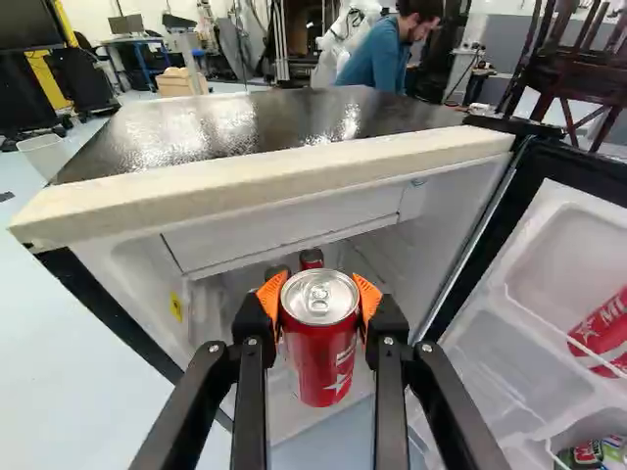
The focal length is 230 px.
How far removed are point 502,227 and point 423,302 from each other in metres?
0.228

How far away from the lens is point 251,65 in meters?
6.361

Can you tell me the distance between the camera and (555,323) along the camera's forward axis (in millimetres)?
274

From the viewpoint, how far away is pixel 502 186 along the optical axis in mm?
289

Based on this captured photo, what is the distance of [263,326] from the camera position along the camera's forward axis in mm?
126

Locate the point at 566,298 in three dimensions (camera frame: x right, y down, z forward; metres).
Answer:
(0.282, 0.062, 0.264)

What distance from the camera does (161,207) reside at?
0.156 m

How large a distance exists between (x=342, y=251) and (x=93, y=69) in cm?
477.3

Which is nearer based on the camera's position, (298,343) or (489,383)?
(298,343)

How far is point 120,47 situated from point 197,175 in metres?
7.436

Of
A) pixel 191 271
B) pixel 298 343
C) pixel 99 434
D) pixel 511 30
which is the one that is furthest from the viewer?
pixel 511 30

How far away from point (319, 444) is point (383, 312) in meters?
0.733

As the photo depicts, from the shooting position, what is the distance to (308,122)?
279mm

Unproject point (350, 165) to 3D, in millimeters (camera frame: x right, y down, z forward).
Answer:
(23, -66, 196)

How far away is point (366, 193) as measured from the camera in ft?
1.102

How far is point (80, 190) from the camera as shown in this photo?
0.509 ft

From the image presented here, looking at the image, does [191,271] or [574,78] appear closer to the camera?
[191,271]

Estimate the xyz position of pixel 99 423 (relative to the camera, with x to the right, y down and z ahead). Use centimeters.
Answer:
(-66.3, 53.1, 66.4)

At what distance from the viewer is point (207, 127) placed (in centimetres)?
26.5

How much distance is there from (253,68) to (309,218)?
7.991 meters

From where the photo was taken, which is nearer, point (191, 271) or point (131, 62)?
point (191, 271)

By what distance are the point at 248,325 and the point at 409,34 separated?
1583mm

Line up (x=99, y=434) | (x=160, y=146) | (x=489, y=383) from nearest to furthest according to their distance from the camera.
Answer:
1. (x=160, y=146)
2. (x=489, y=383)
3. (x=99, y=434)
